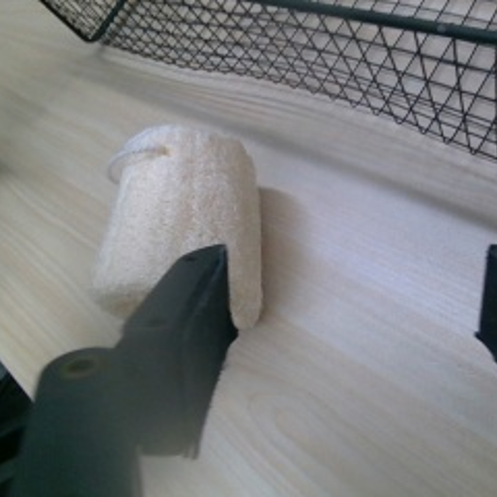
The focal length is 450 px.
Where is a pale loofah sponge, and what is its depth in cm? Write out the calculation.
Location: (181, 170)
Edge pixels: (110, 217), (260, 233)
Span in the image = sqrt((260 - 110)^2 + (233 - 217)^2) = 151 px
True span ≈ 5.8 cm
Depth = focal length * true span / span in the image = 450 * 5.8 / 151 = 17.3 cm
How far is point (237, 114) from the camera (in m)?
0.258
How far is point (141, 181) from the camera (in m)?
0.175
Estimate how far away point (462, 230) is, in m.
0.182
